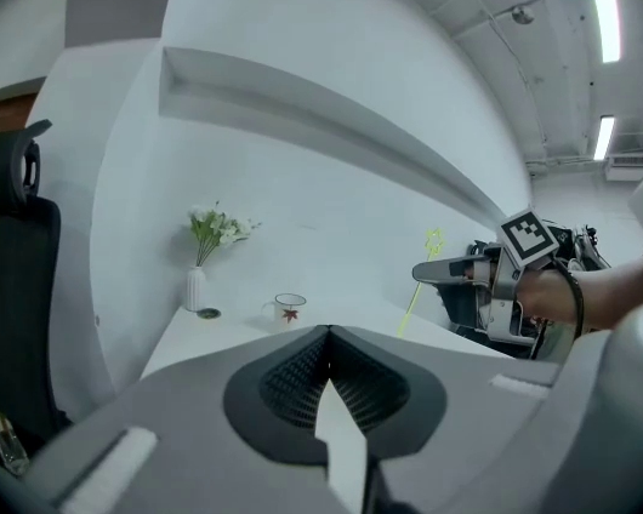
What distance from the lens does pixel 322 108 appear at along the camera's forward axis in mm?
534

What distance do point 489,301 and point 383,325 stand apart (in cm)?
43.8

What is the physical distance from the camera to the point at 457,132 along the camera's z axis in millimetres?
776

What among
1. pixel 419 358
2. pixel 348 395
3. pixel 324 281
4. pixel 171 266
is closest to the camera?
pixel 419 358

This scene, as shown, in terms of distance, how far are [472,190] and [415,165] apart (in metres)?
0.593

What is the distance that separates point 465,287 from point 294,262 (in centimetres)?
52.3

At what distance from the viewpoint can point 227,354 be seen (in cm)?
7.6

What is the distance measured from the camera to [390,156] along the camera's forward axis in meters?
0.760

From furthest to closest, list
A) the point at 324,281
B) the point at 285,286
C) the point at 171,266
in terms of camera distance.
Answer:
the point at 324,281
the point at 285,286
the point at 171,266

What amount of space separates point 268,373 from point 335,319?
0.550m

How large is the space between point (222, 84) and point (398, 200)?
2.869ft

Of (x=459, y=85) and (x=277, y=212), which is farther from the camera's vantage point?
(x=459, y=85)

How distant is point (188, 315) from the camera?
42.8 cm

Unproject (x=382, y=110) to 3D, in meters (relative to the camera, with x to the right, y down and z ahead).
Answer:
(0.223, -0.528, 0.522)

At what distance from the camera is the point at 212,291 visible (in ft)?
1.779

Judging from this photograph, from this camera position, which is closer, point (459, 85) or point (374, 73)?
point (374, 73)

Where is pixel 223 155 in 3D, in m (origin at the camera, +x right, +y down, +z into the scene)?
(-0.314, -0.314, 0.487)

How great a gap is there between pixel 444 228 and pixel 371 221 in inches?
24.91

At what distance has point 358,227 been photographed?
740 millimetres

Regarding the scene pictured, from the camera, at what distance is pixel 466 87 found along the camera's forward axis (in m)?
0.861

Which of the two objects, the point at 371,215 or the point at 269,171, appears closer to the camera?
the point at 269,171

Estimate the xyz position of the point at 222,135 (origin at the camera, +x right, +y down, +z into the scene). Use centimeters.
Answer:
(-32.4, -38.4, 47.1)

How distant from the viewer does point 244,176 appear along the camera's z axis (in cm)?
52.8
